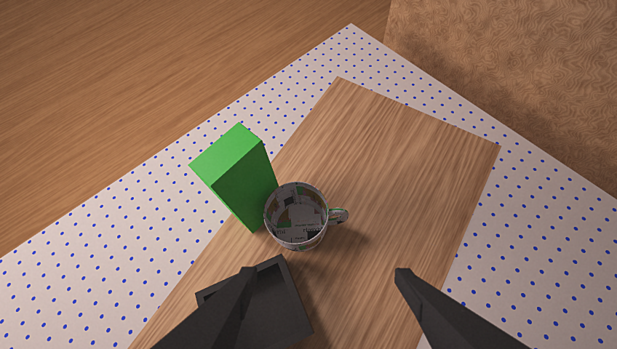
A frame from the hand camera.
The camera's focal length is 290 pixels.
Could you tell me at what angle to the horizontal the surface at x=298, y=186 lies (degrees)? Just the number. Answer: 89
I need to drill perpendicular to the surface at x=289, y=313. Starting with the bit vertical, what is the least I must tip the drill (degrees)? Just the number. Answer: 0
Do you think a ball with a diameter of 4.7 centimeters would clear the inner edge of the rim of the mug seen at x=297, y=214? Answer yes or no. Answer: yes
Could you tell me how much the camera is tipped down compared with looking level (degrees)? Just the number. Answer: 64
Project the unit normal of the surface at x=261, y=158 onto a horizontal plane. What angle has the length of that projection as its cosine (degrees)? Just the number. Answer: 0
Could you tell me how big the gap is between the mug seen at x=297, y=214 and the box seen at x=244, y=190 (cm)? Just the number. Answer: 0.5
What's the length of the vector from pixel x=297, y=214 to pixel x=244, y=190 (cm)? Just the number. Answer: 13.2
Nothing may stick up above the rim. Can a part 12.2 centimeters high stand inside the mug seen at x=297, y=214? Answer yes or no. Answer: no
